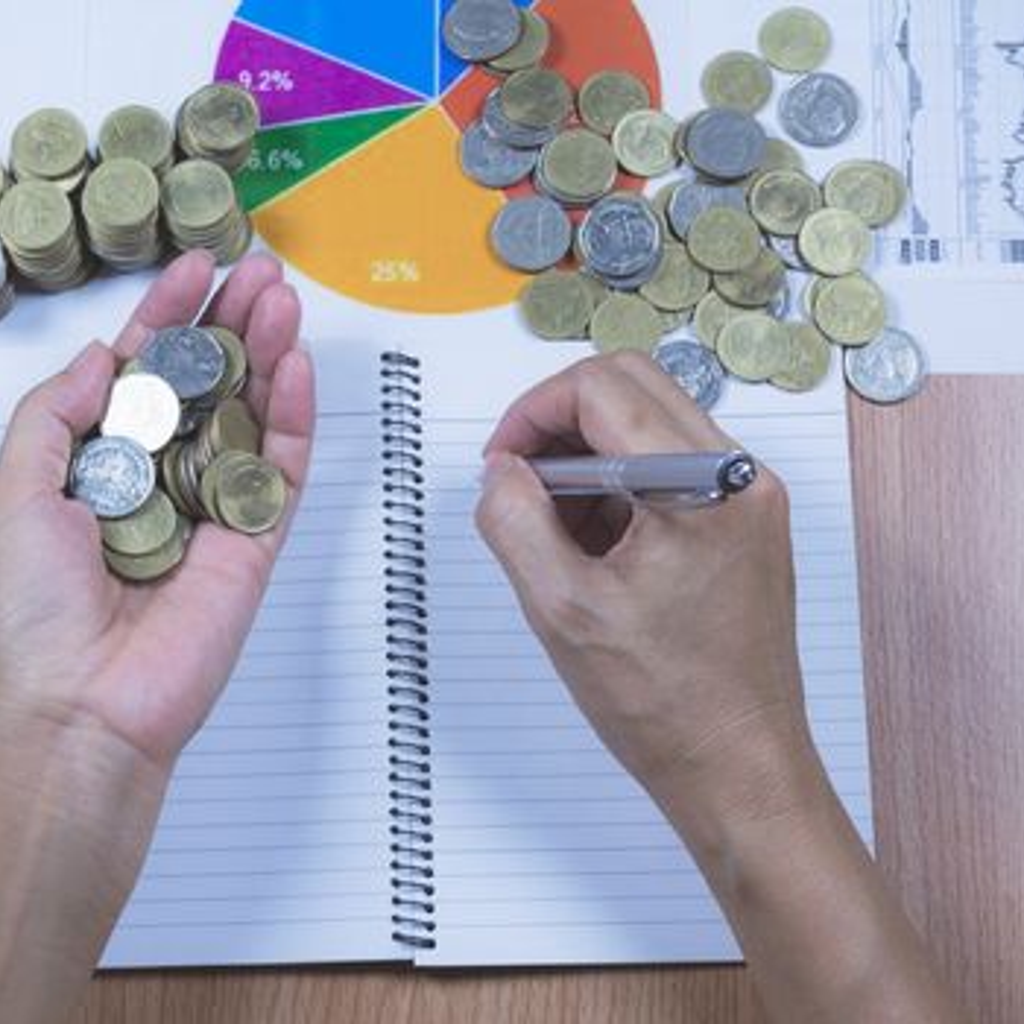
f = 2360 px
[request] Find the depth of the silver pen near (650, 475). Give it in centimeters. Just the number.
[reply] 70.7
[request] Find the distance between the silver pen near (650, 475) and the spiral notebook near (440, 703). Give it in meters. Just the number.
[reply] 0.137
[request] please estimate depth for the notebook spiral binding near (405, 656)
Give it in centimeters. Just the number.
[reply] 80.4
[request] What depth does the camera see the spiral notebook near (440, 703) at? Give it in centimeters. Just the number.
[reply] 80.3
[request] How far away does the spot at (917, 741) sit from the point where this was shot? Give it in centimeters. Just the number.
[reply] 81.3
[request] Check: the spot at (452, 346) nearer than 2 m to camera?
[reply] yes
